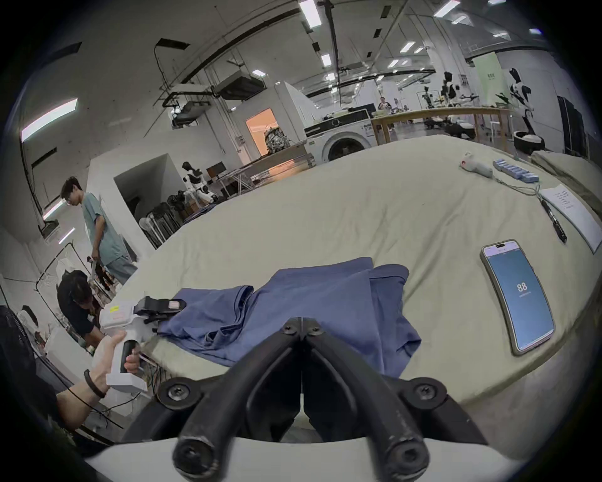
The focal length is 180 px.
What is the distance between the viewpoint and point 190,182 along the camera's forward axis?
3.455 m

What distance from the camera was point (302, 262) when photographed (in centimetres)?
32.2

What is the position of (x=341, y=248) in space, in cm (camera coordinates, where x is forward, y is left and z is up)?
(30.8, -7.2, -1.3)

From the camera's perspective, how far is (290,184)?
0.900 metres

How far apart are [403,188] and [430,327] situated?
1.161ft

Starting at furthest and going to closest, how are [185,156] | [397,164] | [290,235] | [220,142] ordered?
[220,142] → [185,156] → [397,164] → [290,235]

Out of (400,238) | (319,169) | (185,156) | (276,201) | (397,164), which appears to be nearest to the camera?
(400,238)

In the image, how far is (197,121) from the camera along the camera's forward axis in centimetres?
500.4

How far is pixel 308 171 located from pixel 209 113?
6595 mm

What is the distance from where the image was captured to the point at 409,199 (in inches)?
13.32

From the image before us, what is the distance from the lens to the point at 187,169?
3.380 metres

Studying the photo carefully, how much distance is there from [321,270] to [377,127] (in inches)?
63.41

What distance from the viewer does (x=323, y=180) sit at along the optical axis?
71.5cm

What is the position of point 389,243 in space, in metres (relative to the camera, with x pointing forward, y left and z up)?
(0.264, -0.142, -0.004)

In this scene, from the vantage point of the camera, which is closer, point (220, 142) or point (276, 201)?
point (276, 201)

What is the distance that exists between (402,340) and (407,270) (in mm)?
92

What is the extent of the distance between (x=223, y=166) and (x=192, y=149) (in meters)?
1.259

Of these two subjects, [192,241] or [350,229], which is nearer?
[350,229]

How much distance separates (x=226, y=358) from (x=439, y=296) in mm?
284

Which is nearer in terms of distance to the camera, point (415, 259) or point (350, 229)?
point (415, 259)

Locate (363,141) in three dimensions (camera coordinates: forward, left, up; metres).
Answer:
(1.339, -0.543, 0.873)

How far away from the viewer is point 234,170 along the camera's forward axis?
5879 millimetres

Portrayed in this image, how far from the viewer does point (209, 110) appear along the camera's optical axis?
15.587ft
